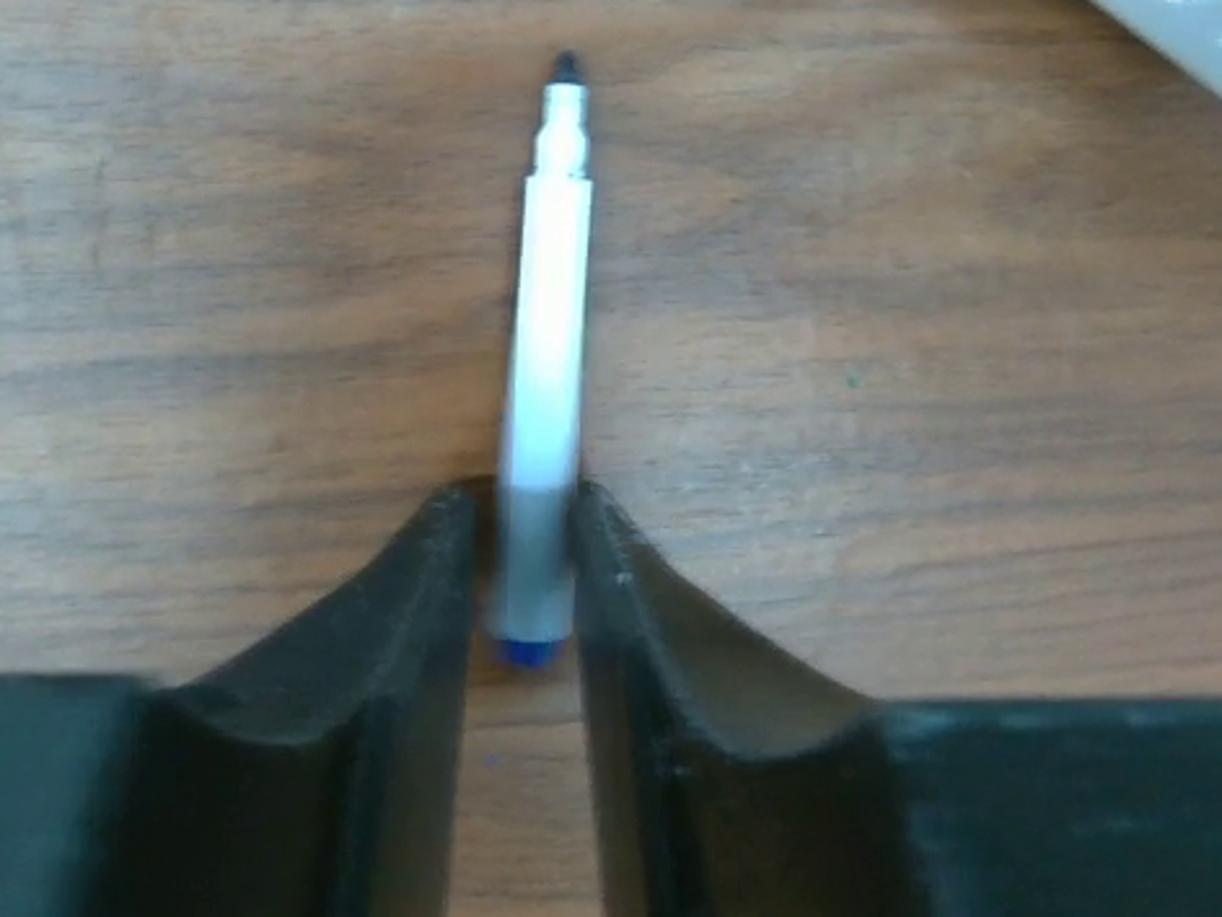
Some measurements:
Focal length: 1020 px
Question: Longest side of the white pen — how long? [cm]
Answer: 8.9 cm

